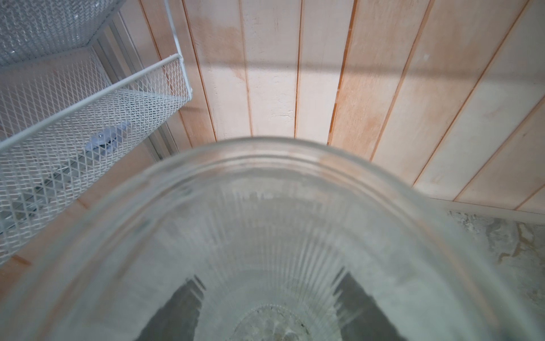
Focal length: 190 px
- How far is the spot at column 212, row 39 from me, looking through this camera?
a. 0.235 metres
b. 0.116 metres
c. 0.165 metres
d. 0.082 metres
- a
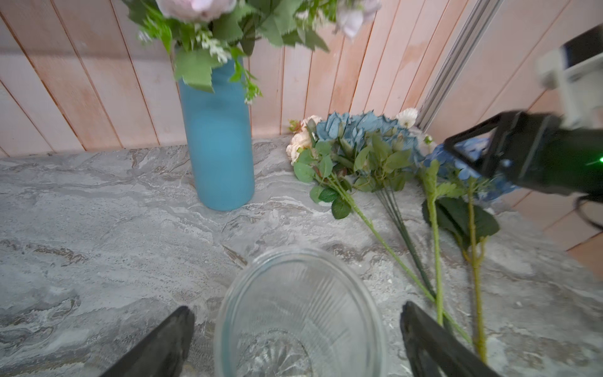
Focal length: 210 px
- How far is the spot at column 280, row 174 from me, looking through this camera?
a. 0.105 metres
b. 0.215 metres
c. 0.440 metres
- c
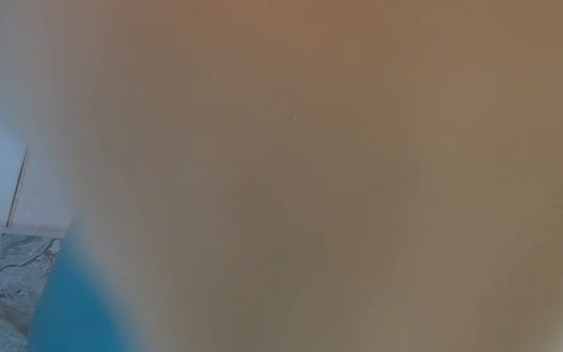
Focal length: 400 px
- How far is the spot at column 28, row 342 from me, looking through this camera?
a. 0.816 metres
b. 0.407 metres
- b
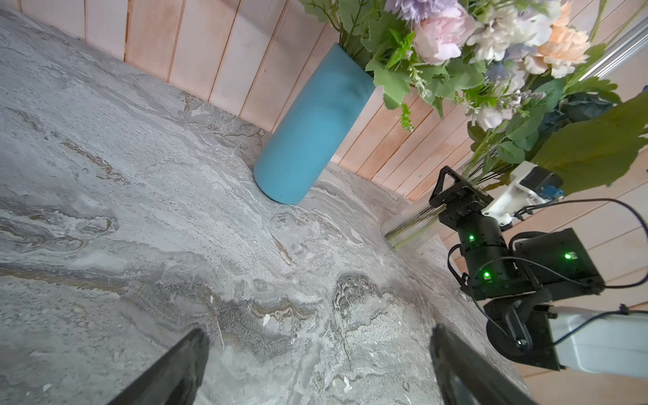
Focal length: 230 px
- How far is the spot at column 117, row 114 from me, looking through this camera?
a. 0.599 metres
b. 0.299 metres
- b
